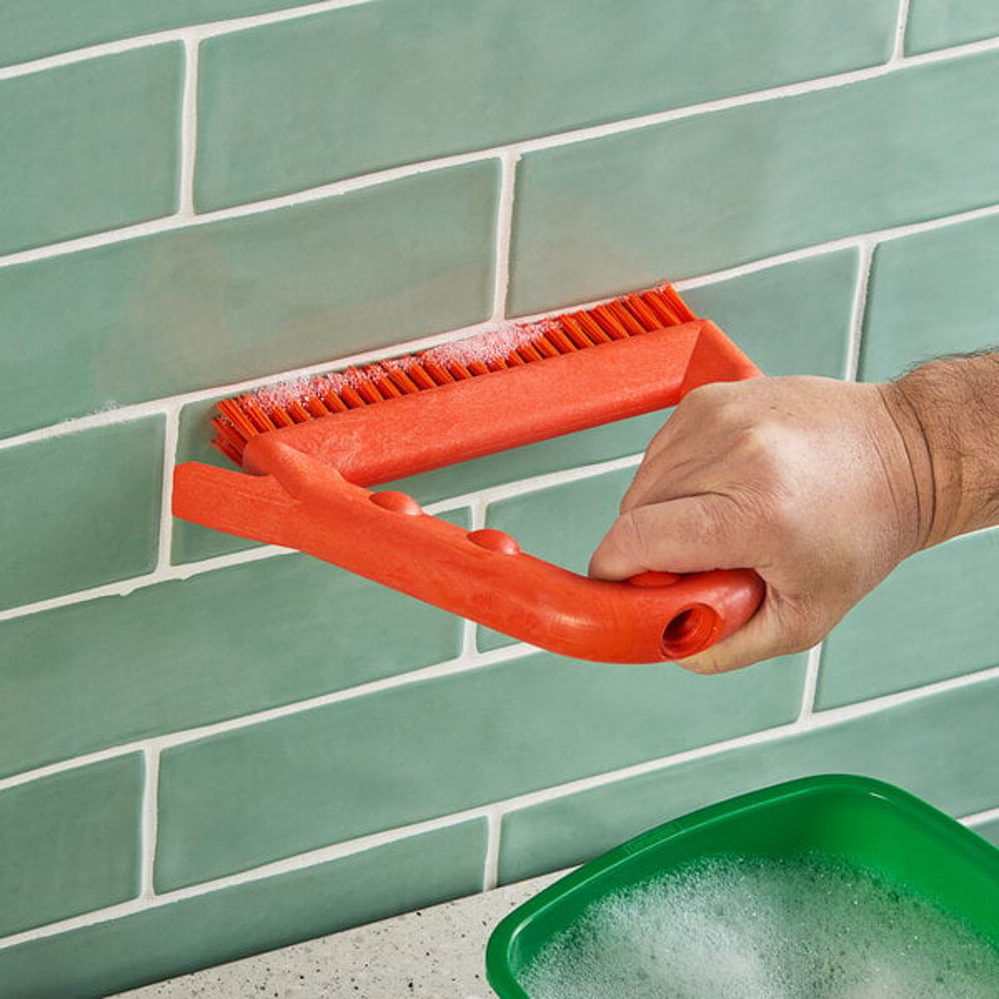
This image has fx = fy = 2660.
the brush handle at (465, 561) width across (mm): 28
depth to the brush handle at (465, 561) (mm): 896
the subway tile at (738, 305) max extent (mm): 298
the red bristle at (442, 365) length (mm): 188
